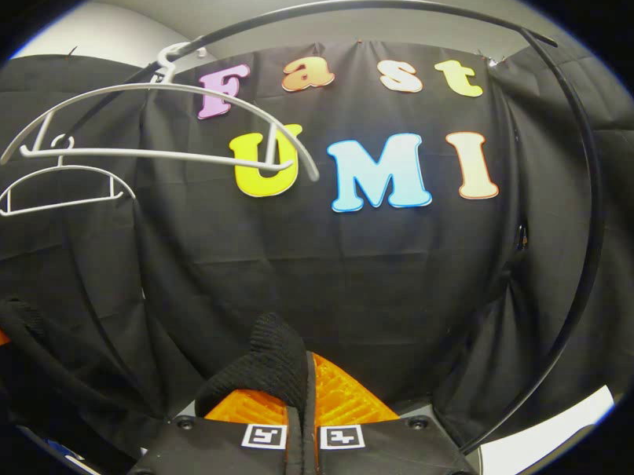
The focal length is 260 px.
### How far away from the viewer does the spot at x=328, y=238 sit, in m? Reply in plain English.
The estimated depth of the spot at x=328, y=238 from the camera is 0.860 m.

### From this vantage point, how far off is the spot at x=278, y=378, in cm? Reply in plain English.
The spot at x=278, y=378 is at a depth of 9.5 cm.

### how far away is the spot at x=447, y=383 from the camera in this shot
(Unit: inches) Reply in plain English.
The spot at x=447, y=383 appears at a camera distance of 33.6 in.

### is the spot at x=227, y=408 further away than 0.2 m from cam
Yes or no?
no

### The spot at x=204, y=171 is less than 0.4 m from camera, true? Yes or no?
no

